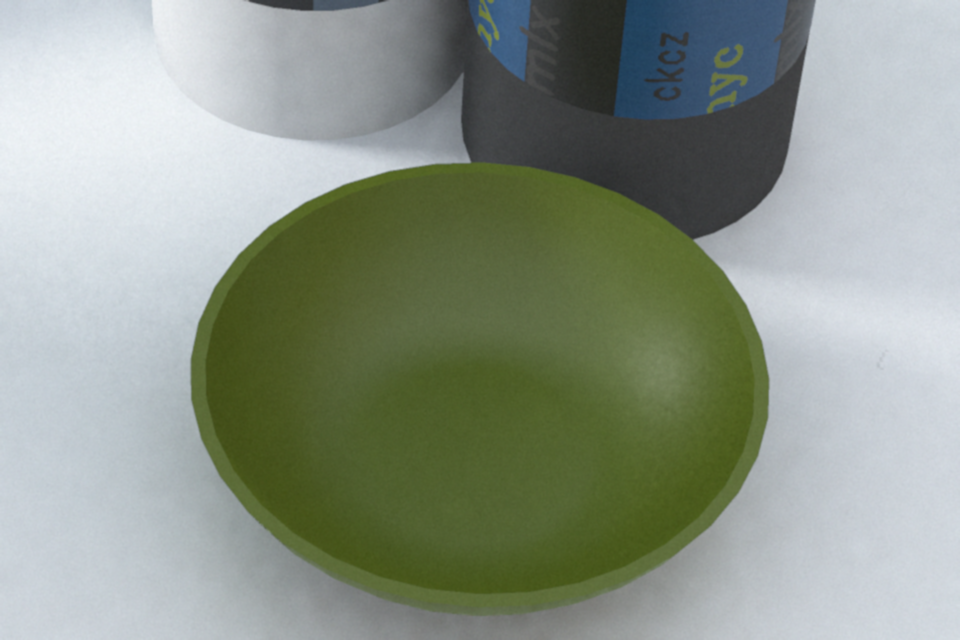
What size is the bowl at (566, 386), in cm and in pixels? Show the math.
True size: about 11.5 cm
Edges: (191, 397), (769, 381)
Apparent size = sqrt((769 - 191)^2 + (397 - 381)^2) = 578 px
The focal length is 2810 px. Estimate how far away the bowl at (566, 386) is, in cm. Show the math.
Distance from the camera = focal length * true size / apparent size = 2810 * 11.5 / 578 = 55.9 cm
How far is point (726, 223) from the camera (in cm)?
63.0
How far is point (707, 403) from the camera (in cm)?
57.4
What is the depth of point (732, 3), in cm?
57.5
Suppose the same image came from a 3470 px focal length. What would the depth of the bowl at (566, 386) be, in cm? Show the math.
Distance from the camera = focal length * true size / apparent size = 3470 * 11.5 / 578 = 69.0 cm
